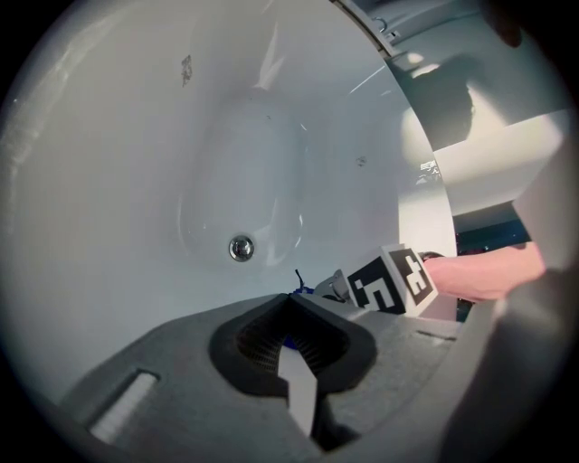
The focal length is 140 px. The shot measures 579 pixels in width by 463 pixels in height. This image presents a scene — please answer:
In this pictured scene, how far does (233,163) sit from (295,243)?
0.307 meters

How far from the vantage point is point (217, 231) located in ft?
1.054

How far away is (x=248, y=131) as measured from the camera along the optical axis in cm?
40.8

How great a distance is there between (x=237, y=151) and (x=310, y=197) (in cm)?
28.2

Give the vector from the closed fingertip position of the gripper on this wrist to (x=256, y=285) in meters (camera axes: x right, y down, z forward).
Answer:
(-0.092, 0.091, 0.225)

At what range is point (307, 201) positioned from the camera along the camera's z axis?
0.454 m

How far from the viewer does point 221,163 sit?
34.8 cm

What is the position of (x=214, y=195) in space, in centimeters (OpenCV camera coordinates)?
(-19.5, -9.1, 32.9)

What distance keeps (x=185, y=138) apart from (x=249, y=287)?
0.435 metres

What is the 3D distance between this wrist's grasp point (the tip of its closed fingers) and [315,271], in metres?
0.270

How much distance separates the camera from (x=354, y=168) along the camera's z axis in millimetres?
397

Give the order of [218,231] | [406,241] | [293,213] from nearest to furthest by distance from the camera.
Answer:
1. [406,241]
2. [218,231]
3. [293,213]

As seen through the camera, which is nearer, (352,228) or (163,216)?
(163,216)

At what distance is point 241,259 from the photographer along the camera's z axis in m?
0.338

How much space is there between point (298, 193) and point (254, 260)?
26.6cm

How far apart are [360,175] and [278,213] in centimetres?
28.4

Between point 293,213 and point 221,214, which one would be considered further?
point 293,213

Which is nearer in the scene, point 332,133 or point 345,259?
point 345,259

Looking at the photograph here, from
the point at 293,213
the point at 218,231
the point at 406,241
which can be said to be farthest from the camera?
the point at 293,213

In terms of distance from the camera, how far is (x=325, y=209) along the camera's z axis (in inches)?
16.48

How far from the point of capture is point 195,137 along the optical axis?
295 millimetres

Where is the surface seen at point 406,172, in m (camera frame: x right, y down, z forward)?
(0.319, -0.157, 0.286)

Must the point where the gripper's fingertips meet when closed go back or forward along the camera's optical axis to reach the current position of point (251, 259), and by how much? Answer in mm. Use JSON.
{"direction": "forward", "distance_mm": 239}

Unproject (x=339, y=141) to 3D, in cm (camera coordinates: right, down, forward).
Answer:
(19.0, -33.2, 44.1)

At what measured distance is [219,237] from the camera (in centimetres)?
32.1

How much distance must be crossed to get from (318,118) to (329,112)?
0.179 feet

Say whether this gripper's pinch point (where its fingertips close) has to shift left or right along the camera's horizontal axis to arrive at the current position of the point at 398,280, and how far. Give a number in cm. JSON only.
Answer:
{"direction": "right", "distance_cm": 8.4}
